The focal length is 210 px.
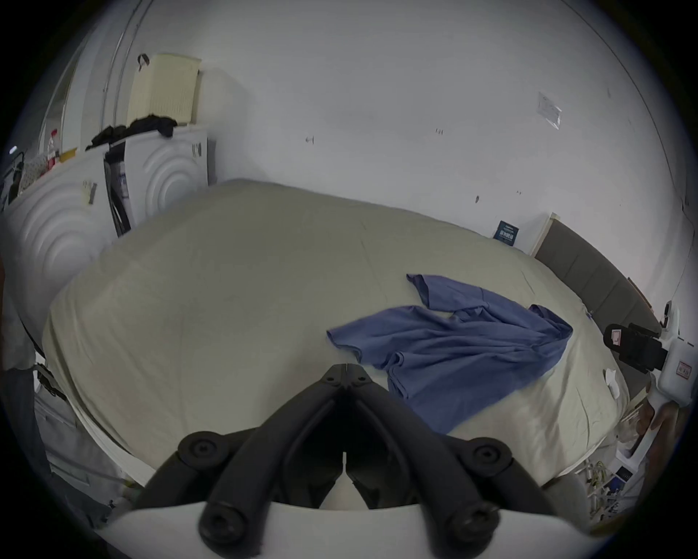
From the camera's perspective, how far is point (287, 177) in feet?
3.42

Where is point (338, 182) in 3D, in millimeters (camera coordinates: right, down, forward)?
(-61, -530, 1039)

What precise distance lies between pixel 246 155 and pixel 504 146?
4.870 feet

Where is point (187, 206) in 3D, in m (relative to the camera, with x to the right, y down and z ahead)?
(-0.634, -0.288, 0.613)

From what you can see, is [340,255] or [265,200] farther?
[265,200]

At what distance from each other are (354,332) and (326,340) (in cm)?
4.5

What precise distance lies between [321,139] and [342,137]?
110mm

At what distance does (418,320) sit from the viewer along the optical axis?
0.36m

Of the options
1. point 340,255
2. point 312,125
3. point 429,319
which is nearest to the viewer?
point 429,319

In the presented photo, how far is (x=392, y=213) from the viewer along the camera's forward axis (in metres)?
0.91

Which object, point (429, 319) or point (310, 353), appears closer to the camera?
point (310, 353)

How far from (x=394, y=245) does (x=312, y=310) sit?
377 mm

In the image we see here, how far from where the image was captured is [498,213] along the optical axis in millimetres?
1008

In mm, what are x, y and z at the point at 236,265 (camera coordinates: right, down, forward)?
(-245, -32, 405)

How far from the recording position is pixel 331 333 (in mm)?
313

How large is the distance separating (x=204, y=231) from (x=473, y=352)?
71.4 centimetres

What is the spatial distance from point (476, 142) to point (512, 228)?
1.967 ft

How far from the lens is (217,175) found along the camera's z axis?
104.6cm

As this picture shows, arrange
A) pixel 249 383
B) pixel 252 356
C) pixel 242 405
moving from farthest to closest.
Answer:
pixel 252 356 > pixel 249 383 > pixel 242 405

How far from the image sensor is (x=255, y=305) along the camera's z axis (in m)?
0.33

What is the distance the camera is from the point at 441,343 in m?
0.31

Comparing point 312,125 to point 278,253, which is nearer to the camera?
point 278,253

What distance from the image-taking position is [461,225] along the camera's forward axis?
1096 mm
